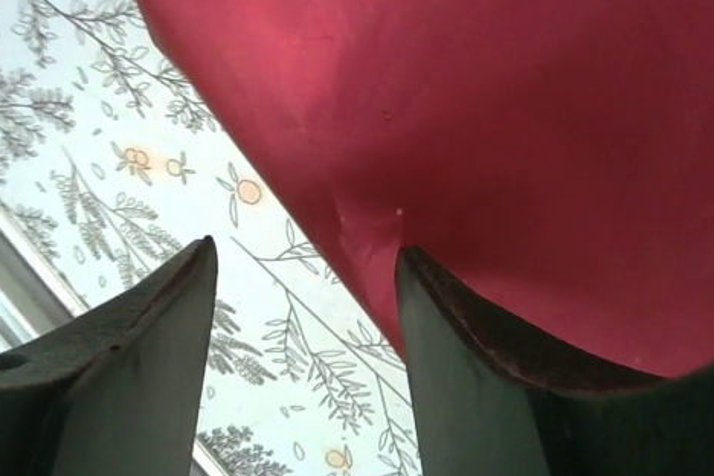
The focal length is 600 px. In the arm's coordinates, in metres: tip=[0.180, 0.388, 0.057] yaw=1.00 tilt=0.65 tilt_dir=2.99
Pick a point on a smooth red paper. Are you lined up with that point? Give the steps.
Smooth red paper: at (461, 43)
Going straight down, the gripper lands at: (340, 210)
Offset right in the image: about 0.032 m
Offset up in the image: about 0.050 m
Image right, in the arm's axes = (cos(yaw), sin(yaw)) = (cos(1.00), sin(1.00)) = (0.540, 0.841)
Image up, in the arm's axes = (-sin(yaw), cos(yaw)) = (-0.841, 0.540)
Move = offset right * image right + offset up * image up = 0.032 * (0.540, 0.841) + 0.050 * (-0.841, 0.540) = (-0.025, 0.054) m
New position = tip + move = (0.180, 0.388) + (-0.025, 0.054) = (0.155, 0.442) m
Distance to move = sqrt((-0.025)^2 + 0.054^2) = 0.060 m
Lined up (within 0.02 m)? 0.060 >= 0.02, so no
